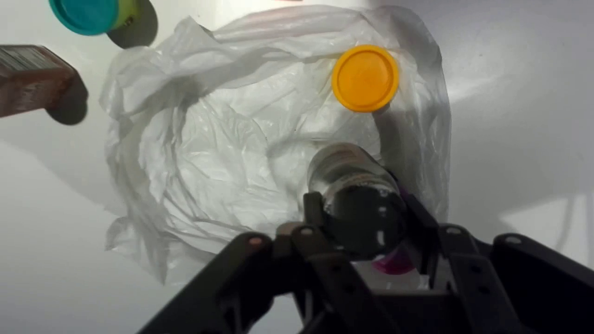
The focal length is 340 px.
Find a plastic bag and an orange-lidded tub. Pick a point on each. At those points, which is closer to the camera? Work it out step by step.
Plastic bag: pixel (232, 139), depth ~ 34.0 cm
Orange-lidded tub: pixel (365, 78), depth ~ 26.6 cm
Comparison: 26.6 < 34.0
Closer to the camera: orange-lidded tub
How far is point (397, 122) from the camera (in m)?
0.302
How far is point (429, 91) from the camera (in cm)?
27.0
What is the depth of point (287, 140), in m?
0.339
